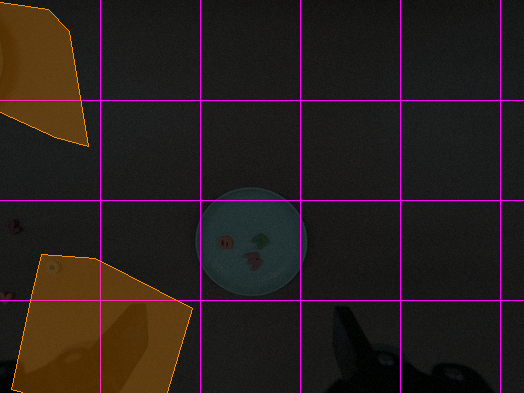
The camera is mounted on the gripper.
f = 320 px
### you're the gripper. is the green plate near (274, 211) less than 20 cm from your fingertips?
No.

